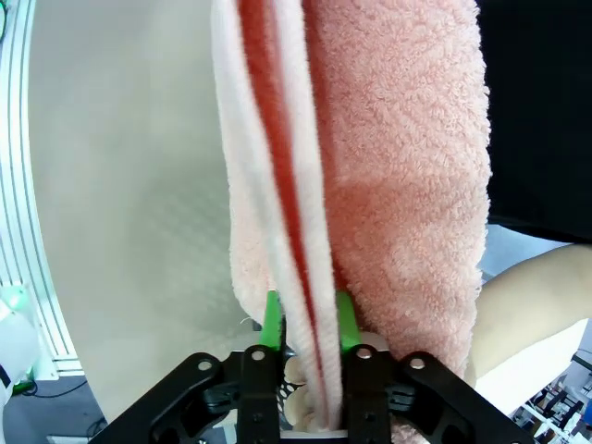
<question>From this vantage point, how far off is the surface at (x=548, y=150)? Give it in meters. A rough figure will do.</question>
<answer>roughly 0.29 meters</answer>
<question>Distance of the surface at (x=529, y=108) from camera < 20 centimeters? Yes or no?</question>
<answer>no</answer>
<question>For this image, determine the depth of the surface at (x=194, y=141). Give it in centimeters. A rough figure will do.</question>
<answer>roughly 46 centimeters</answer>
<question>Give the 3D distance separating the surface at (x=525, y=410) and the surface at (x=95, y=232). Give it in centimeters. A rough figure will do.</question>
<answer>roughly 420 centimeters</answer>
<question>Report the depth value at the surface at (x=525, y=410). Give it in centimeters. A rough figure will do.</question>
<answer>roughly 272 centimeters</answer>
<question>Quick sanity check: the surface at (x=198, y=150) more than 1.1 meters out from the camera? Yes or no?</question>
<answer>no</answer>
